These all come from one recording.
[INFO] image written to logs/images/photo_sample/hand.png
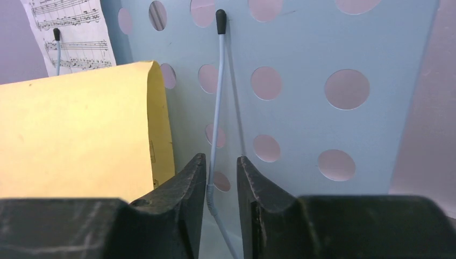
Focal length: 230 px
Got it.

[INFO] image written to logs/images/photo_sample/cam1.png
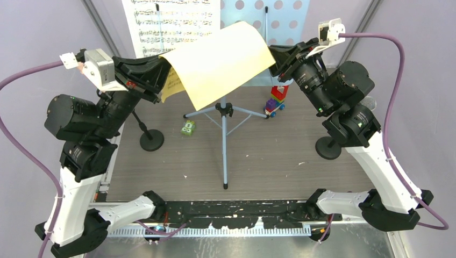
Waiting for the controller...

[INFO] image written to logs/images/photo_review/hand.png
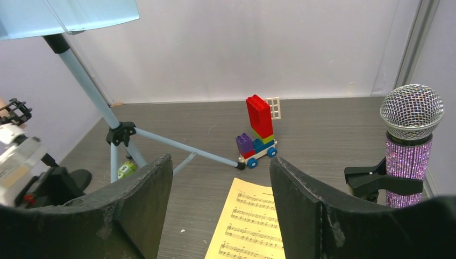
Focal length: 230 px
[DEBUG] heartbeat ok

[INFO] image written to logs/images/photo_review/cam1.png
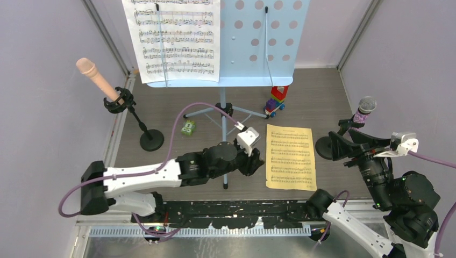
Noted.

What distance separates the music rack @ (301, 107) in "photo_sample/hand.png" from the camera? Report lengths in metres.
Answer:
0.128 m
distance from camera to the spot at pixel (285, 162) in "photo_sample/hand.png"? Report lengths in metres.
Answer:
0.150 m
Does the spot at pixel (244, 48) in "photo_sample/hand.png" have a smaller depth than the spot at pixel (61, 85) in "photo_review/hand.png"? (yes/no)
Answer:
yes
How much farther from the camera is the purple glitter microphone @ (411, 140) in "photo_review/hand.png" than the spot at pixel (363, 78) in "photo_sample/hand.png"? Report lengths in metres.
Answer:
0.129 m
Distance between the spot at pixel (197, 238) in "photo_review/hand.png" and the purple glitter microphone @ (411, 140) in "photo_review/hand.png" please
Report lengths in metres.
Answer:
0.448 m
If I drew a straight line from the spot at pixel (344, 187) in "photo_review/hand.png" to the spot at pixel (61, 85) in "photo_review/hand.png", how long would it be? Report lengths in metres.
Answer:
1.062 m
